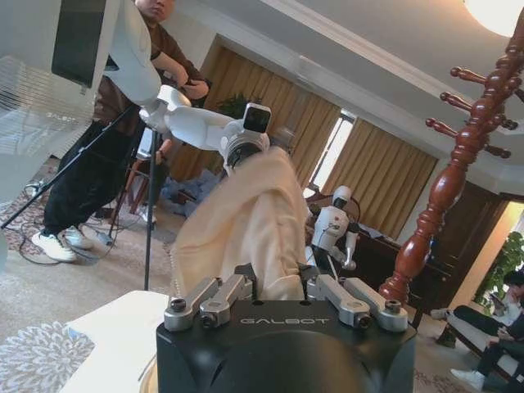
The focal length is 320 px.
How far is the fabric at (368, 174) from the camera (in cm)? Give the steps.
Physical size: about 149.4 cm
Edge pixels: (338, 158), (417, 200)
Size in the image = sqrt((417 - 338)^2 + (200 - 158)^2) = 89 px
Distance = focal length * physical size / size in the image = 320 * 149.4 / 89 = 537.2 cm
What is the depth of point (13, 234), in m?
1.823
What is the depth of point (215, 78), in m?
4.921
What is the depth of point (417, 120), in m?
4.589
